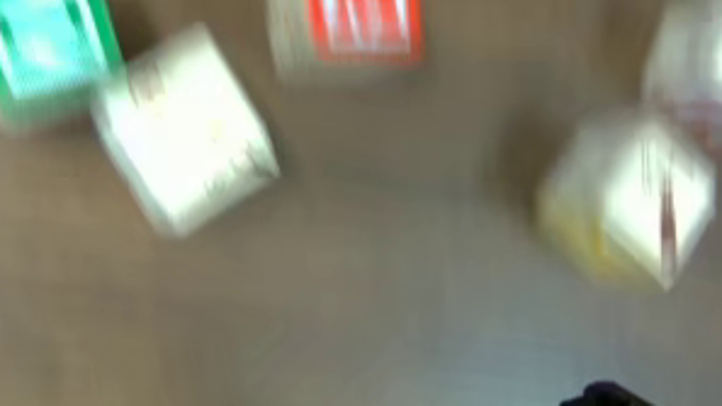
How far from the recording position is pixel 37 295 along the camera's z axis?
0.19 m

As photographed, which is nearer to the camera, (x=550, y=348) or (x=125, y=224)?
(x=125, y=224)

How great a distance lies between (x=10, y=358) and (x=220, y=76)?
0.09 meters

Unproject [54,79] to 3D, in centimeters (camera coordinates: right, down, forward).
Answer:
(-6.7, -2.7, 16.5)

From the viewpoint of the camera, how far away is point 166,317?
0.20 meters

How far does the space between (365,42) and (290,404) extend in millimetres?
98

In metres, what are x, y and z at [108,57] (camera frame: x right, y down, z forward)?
(-0.057, -0.033, 0.170)

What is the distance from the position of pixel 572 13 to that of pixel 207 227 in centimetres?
13.6

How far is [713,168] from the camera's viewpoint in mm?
278

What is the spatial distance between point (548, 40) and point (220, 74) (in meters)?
0.12

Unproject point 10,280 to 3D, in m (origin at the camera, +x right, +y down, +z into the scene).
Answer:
(-0.087, 0.020, 0.187)

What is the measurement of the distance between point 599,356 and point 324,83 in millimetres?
119

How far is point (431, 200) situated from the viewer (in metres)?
0.23

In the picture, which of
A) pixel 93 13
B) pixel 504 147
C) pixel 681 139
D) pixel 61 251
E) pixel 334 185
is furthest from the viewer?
pixel 681 139

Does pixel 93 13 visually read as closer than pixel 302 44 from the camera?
Yes

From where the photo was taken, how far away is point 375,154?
9.00 inches

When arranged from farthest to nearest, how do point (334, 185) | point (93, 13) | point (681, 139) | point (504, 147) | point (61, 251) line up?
1. point (681, 139)
2. point (504, 147)
3. point (334, 185)
4. point (61, 251)
5. point (93, 13)

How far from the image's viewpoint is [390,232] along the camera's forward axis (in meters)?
0.23

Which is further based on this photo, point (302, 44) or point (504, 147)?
point (504, 147)

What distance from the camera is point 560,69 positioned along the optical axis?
0.839 feet

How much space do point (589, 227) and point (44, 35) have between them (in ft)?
0.51

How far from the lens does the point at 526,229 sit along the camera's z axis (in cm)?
24.8

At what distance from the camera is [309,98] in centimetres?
22.1
